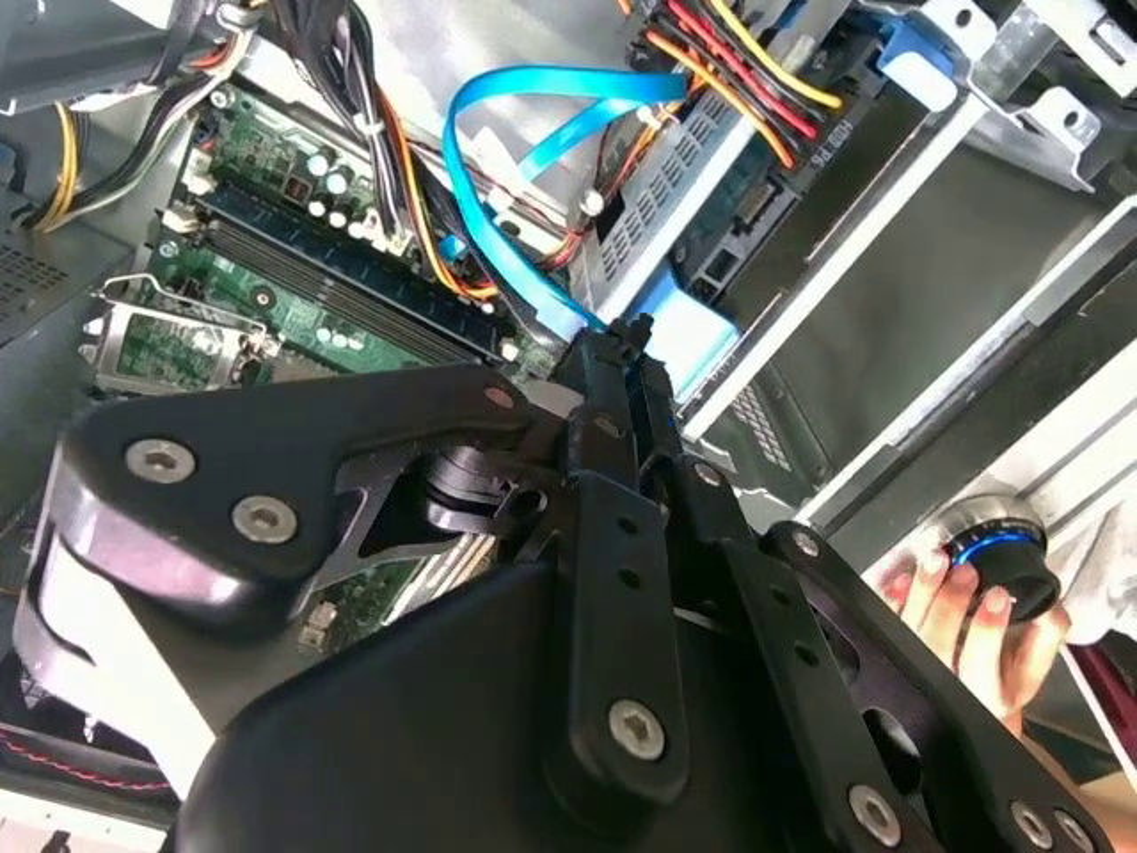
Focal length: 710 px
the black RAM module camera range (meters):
0.288
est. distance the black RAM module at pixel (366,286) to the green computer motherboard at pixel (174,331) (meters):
0.111
